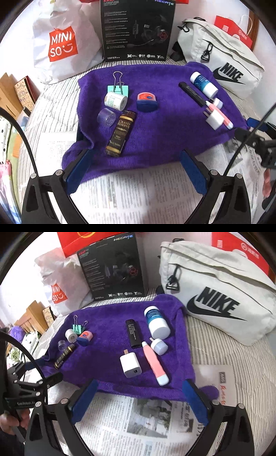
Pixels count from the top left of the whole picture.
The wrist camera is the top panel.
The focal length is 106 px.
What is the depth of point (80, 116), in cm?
14.4
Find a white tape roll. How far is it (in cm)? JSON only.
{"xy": [115, 101], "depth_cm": 16.9}
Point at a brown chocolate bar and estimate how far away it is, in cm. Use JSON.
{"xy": [120, 133], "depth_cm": 15.5}
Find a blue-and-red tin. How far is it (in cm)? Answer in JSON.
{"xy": [147, 101], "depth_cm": 17.9}
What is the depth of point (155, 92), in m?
0.220
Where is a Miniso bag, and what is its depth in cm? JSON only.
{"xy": [60, 45], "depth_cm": 15.3}
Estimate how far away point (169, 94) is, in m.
0.219
